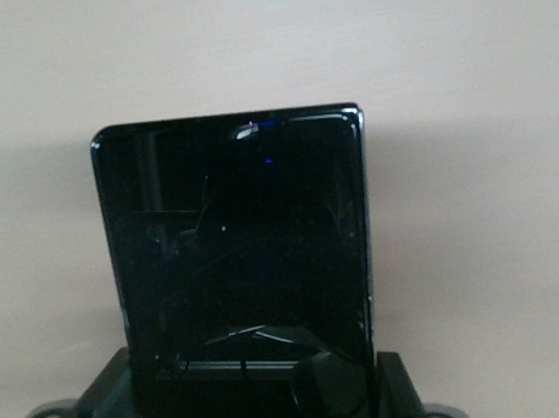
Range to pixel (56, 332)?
about 0.20 metres
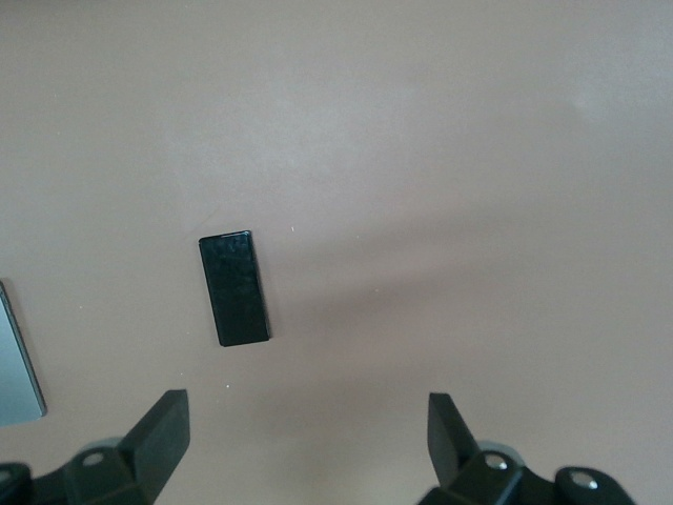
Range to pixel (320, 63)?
about 0.52 metres
